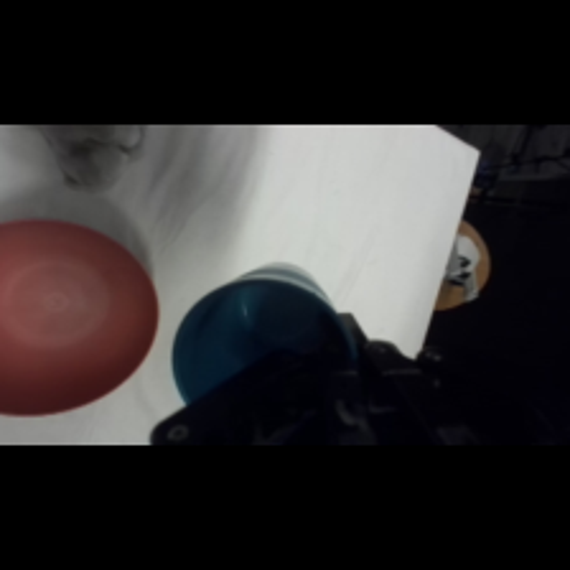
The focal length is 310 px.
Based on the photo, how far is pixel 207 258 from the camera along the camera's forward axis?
1.238ft

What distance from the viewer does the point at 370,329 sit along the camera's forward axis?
0.571 m

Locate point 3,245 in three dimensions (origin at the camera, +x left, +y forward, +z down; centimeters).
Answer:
(24.1, 26.2, -3.7)

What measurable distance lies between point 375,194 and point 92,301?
1.380 ft

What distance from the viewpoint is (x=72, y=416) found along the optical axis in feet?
1.115

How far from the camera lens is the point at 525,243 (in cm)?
150.3

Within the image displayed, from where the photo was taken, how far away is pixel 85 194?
0.300 meters

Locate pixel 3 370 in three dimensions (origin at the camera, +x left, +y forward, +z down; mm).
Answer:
(262, 285, 76)

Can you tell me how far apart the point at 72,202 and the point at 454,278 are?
3.502 feet

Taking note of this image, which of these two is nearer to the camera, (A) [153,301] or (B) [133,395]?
(A) [153,301]

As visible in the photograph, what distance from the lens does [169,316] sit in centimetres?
37.0

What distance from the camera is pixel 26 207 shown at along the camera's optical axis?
0.281m

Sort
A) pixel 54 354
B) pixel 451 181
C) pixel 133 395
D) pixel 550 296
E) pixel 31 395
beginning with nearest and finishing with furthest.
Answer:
pixel 31 395 → pixel 54 354 → pixel 133 395 → pixel 451 181 → pixel 550 296

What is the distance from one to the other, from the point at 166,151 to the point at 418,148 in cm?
41.1

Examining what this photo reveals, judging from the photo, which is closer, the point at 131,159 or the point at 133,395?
the point at 131,159

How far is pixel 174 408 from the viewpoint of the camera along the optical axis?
1.317ft

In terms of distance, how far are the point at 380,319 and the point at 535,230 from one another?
1.463m

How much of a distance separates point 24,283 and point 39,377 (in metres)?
0.092

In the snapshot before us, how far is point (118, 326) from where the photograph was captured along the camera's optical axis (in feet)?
1.085

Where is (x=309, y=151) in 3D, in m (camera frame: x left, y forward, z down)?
(-0.031, 0.414, -0.186)

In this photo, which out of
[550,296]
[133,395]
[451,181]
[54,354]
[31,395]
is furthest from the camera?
[550,296]

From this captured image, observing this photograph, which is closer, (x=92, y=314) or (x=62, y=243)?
(x=62, y=243)

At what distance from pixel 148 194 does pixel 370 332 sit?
0.429 meters
